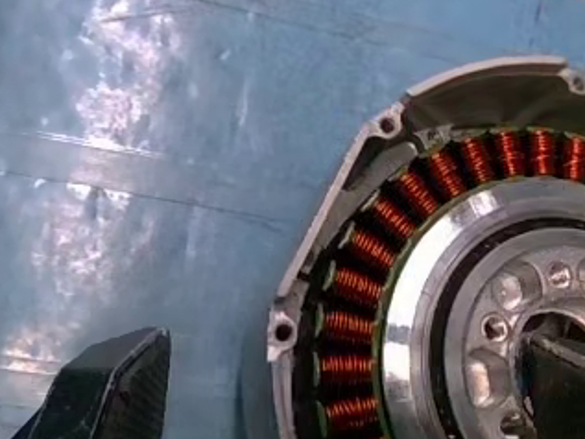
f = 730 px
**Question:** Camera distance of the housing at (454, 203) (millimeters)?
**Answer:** 111 mm.

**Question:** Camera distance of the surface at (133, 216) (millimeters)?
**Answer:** 127 mm.

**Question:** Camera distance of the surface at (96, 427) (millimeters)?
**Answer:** 72 mm.

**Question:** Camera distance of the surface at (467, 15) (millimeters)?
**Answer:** 164 mm.

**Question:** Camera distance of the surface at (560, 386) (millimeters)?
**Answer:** 94 mm.

